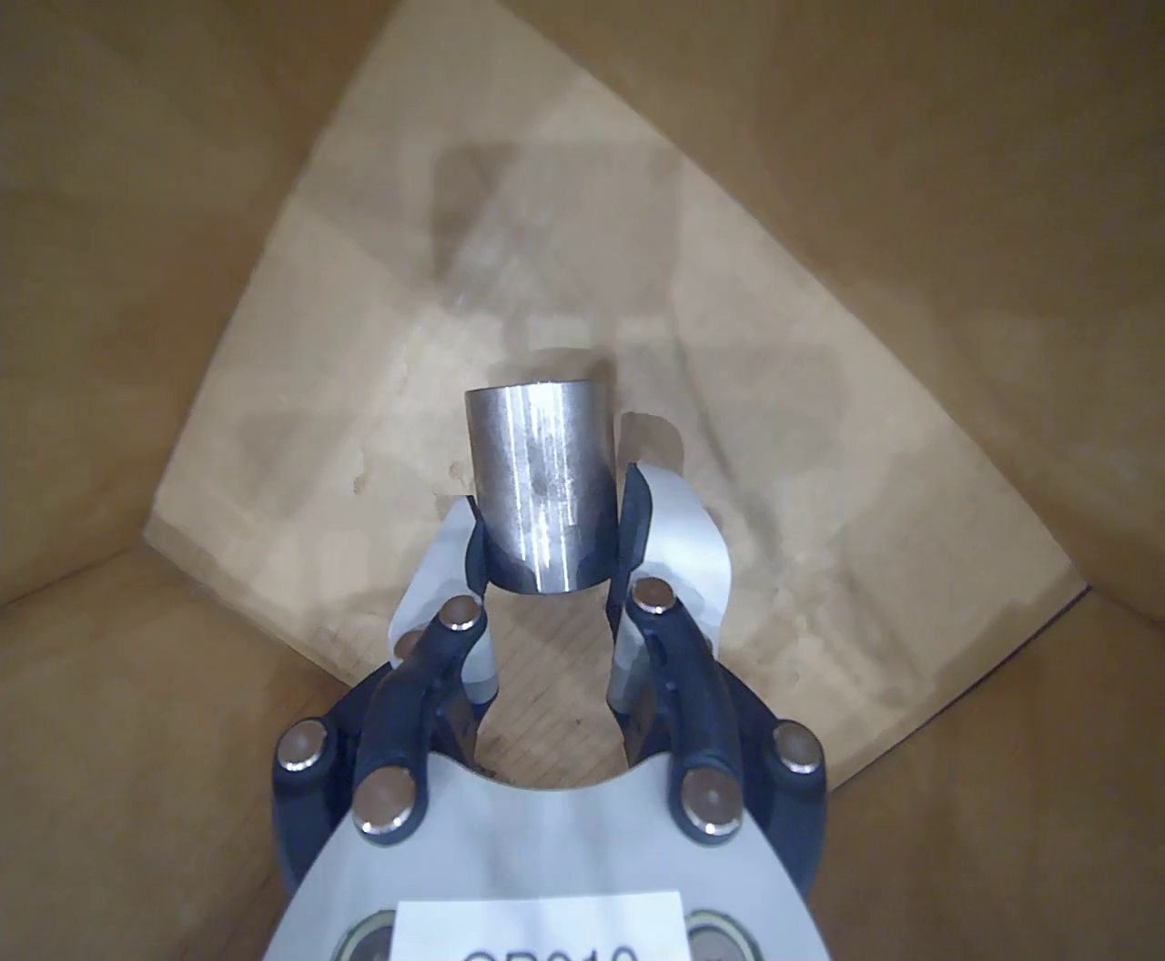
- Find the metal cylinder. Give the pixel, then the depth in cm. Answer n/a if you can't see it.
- (541,481), 10.0 cm
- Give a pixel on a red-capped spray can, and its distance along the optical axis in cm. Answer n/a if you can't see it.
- n/a
